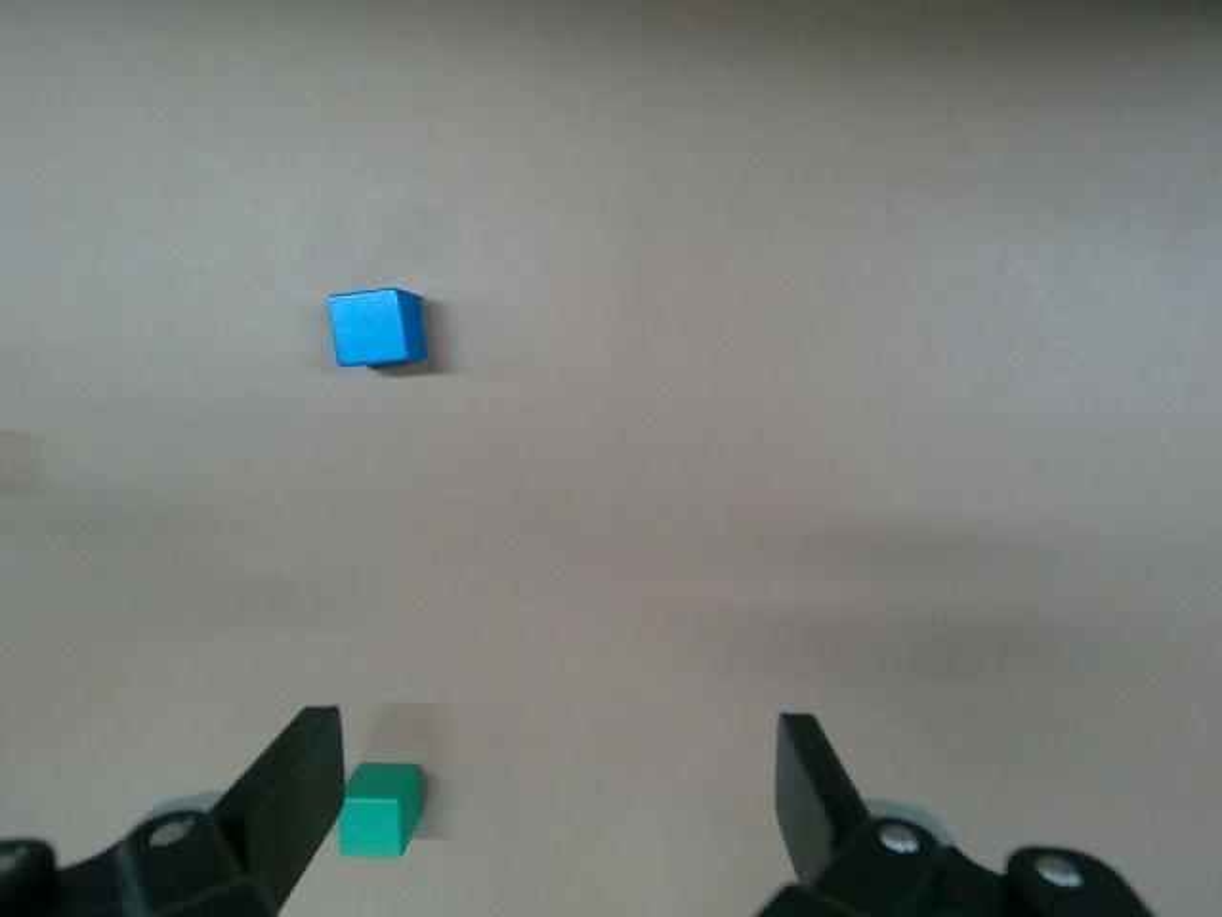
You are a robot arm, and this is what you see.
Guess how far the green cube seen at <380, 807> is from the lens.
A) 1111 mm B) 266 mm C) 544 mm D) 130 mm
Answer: C)
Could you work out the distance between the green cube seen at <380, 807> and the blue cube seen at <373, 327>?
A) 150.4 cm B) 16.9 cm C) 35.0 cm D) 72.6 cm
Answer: C)
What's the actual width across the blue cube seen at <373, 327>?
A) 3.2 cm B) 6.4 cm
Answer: B)
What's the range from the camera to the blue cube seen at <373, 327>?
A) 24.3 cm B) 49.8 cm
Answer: B)
